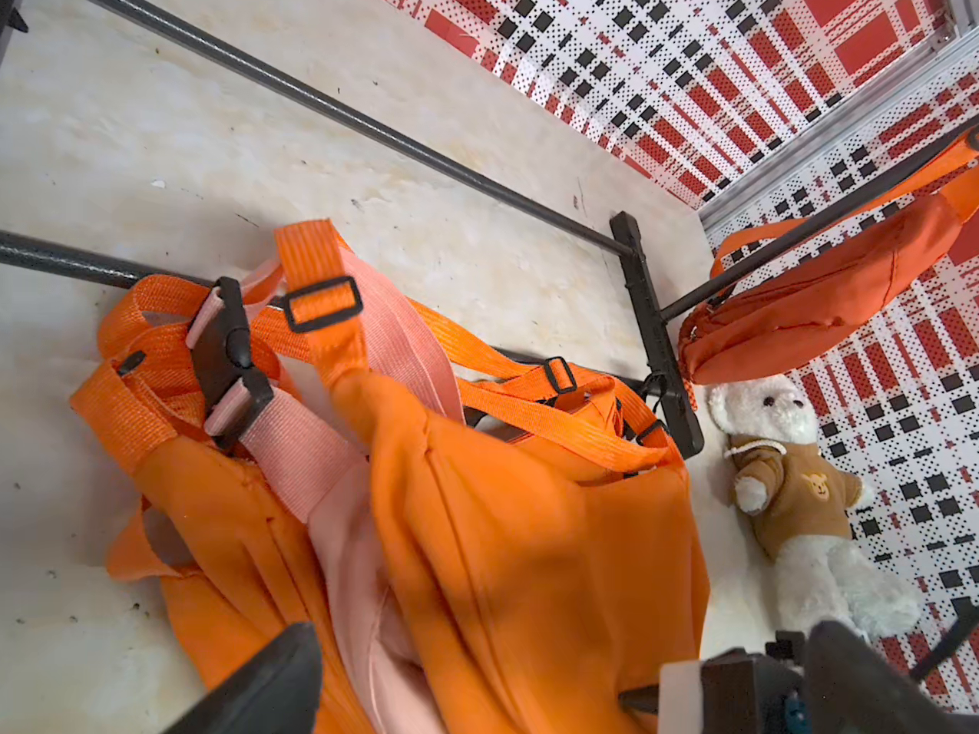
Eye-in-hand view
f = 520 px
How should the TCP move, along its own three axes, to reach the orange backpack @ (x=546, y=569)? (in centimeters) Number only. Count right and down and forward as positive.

-0.7, 11.0, 11.8

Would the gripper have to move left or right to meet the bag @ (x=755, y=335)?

right

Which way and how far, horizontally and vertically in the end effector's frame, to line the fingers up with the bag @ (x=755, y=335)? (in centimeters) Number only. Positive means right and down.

18.7, 11.9

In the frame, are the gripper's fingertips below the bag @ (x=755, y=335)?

yes

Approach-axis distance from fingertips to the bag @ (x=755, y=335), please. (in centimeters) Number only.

39.1

